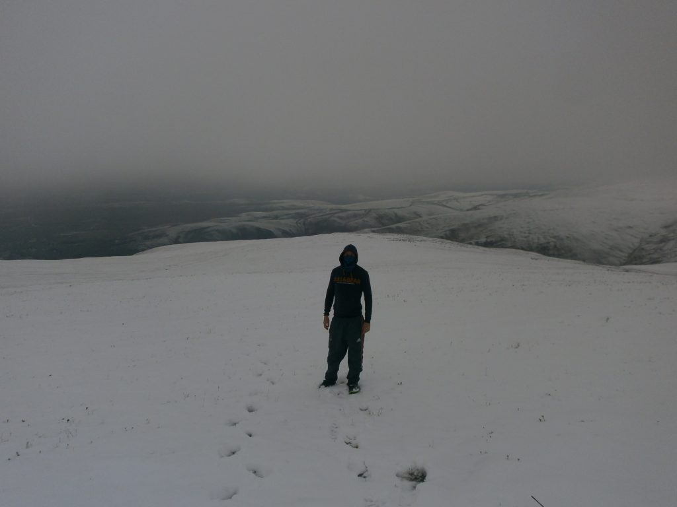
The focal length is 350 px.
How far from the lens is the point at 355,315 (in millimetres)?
8734

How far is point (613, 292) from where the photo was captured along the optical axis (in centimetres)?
2020

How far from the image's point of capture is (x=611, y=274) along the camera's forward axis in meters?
31.3

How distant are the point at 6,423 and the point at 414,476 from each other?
8.90m

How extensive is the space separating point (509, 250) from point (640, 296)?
154 ft

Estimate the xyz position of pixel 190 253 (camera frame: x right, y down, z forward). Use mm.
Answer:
(-25466, -57, 60531)

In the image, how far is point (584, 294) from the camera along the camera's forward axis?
1967 cm

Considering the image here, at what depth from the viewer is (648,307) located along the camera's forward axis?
1636 cm

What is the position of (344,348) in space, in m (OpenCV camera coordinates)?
(0.14, 2.43, 9.00)

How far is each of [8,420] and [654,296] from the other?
1062 inches

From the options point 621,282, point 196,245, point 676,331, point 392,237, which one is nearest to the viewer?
point 676,331

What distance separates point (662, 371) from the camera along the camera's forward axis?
952cm

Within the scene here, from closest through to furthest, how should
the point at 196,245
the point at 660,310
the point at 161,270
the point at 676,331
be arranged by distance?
the point at 676,331 → the point at 660,310 → the point at 161,270 → the point at 196,245

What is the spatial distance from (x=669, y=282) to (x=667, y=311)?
50.3 ft

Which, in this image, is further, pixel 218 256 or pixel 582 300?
pixel 218 256

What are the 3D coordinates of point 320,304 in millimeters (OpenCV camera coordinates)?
(-996, 2772, 19250)

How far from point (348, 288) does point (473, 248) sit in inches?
2268

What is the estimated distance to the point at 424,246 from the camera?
5194 cm

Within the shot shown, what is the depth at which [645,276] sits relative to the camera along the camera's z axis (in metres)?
31.8

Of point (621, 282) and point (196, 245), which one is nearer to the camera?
point (621, 282)

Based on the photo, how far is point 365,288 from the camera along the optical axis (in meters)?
8.52

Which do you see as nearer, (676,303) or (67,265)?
(676,303)

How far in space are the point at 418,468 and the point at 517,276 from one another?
2426cm
